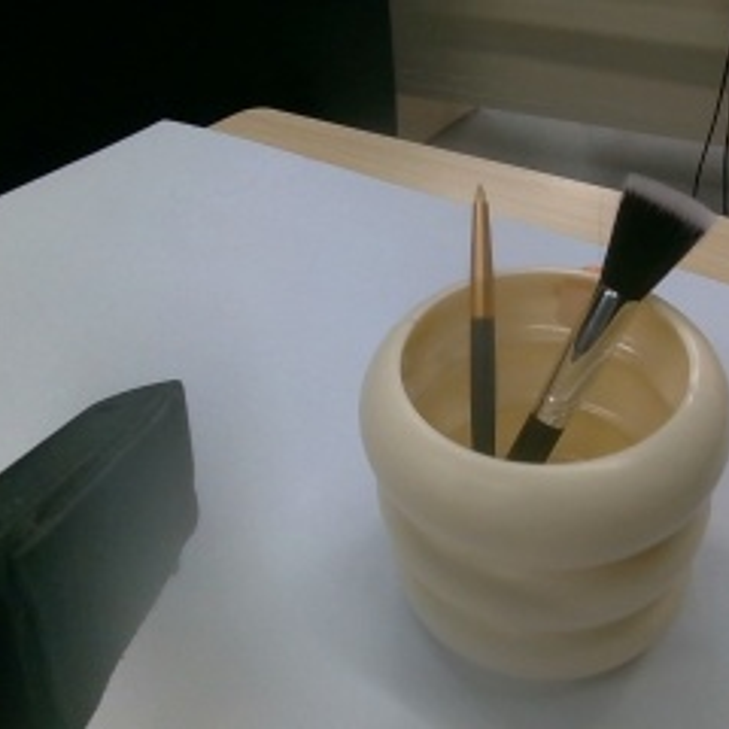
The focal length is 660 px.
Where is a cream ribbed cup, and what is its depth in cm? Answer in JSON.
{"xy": [545, 502], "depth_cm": 15.0}
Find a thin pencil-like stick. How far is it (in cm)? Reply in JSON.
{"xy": [481, 317], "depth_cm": 20.1}
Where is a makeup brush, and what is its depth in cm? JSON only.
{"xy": [612, 311], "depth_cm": 19.3}
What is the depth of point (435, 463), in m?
0.16
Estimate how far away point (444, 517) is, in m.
0.16
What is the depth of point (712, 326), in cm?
33.3
